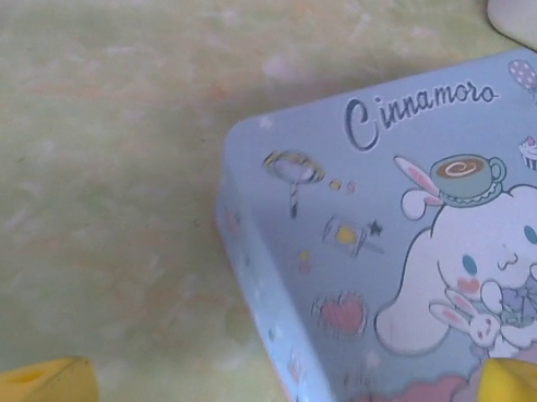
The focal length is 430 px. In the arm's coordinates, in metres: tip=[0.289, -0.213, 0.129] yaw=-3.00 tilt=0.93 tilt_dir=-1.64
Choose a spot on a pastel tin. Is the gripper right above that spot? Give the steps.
Pastel tin: pixel (422, 227)
Where the gripper would land: (219, 373)
Offset right in the image ≈ 0.064 m
Offset up in the image ≈ 0.051 m
Image right, in the arm's axes = (cos(yaw), sin(yaw)) = (cos(-3.00), sin(-3.00)) = (-0.990, -0.141)
Image up, in the arm's axes = (-sin(yaw), cos(yaw)) = (0.141, -0.990)
Move = offset right × image right + offset up × image up = 0.064 × (-0.990, -0.141) + 0.051 × (0.141, -0.990) = (-0.056, -0.060) m
Goal = tip + move = (0.289, -0.213) + (-0.056, -0.060) = (0.233, -0.273) m
Length of the move = √((-0.056)² + (-0.060)²) = 0.082 m
Lined up (within 0.02 m)? 0.082 ≥ 0.02, so no
